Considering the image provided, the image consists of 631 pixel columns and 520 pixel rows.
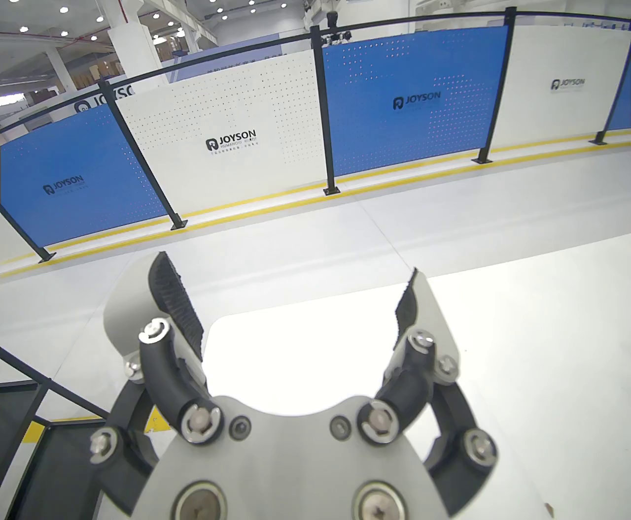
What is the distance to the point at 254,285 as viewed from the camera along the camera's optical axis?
1421mm

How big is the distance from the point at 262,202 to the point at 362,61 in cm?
125.5

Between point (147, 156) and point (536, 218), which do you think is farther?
point (147, 156)

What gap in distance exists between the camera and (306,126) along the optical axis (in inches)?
69.28

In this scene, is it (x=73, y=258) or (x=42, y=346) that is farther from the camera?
(x=73, y=258)

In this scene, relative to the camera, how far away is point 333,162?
196.2 cm

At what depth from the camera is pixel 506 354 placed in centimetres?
32.9

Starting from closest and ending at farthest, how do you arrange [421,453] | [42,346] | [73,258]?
[421,453], [42,346], [73,258]

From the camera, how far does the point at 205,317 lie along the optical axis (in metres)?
1.308

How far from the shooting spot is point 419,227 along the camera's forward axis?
152.5cm

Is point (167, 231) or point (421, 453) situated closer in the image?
point (421, 453)

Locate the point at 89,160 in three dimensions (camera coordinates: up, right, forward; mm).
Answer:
(746, -1519, 1619)

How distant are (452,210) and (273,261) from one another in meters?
1.276

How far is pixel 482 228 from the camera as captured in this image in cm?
141.8

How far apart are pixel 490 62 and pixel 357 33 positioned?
3.475 feet

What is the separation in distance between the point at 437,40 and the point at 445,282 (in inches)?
79.66

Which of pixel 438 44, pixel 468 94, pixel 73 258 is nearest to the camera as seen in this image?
pixel 438 44

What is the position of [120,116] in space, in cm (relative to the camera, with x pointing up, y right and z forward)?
(98.6, -120.1, 150.7)

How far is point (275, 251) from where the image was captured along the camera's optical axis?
1.605 meters

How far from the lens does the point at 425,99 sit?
5.704ft

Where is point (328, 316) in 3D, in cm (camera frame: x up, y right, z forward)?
(-9.9, 5.5, 43.5)

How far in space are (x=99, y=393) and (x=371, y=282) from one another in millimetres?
1448

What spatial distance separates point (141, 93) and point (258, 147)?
2.692ft
